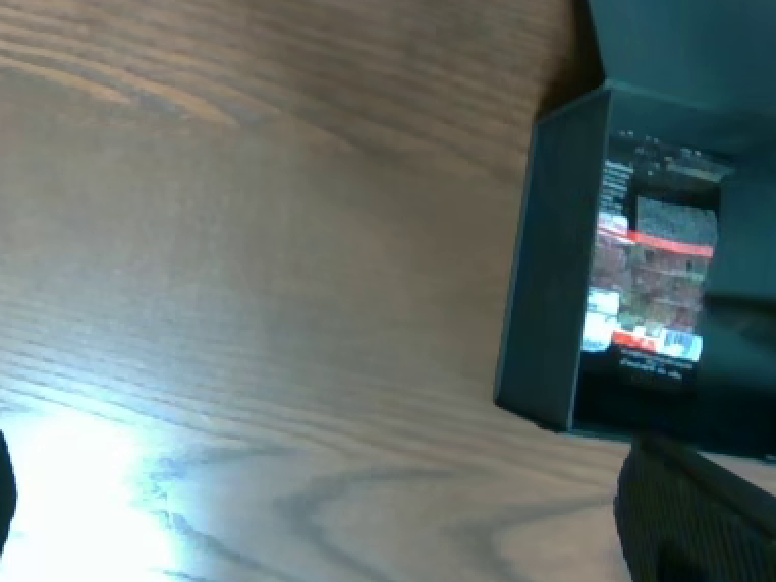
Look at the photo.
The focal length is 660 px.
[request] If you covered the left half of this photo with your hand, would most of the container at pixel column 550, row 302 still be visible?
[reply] yes
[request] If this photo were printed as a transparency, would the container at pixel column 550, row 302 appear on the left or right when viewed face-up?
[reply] right
